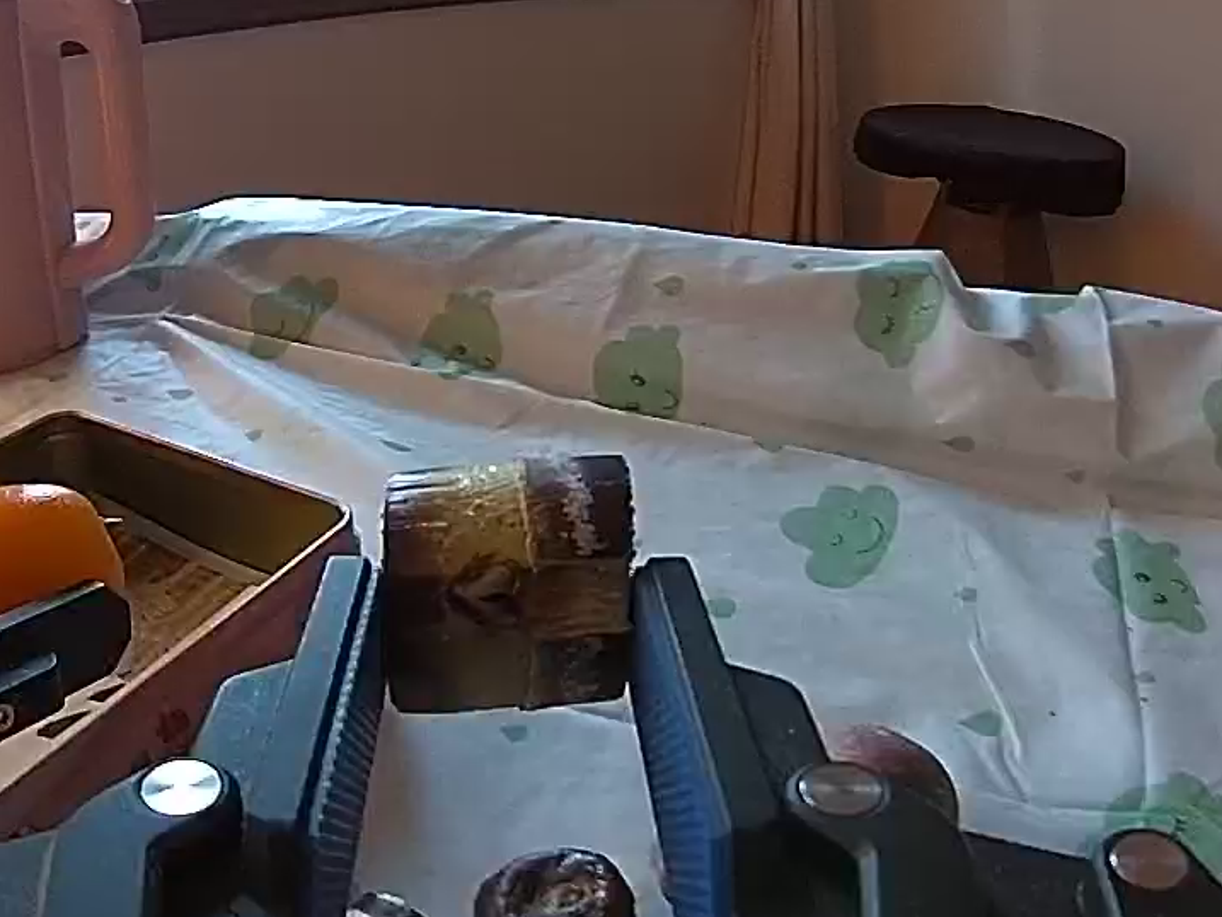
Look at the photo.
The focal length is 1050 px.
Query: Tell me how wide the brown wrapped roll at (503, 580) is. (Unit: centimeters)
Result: 2.7 cm
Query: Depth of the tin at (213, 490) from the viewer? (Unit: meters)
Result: 0.347 m
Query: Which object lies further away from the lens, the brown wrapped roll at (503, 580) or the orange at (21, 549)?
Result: the orange
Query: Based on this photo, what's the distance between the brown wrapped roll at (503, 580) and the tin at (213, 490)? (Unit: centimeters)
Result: 25.5 cm
